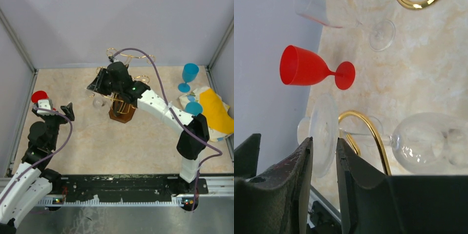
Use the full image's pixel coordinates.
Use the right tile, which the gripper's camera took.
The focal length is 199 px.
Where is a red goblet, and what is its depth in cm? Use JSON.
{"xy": [310, 69], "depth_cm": 40.9}
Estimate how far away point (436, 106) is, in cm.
34.7
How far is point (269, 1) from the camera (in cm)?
53.8
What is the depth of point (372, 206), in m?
0.049
